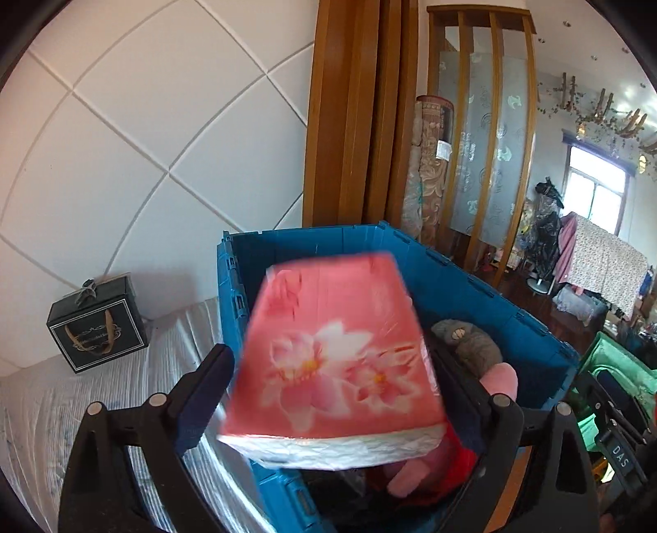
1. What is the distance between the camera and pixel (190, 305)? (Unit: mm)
731
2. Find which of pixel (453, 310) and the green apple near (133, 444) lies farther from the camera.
no green apple in this image
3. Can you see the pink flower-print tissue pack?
yes
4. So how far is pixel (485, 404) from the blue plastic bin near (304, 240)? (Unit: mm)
533
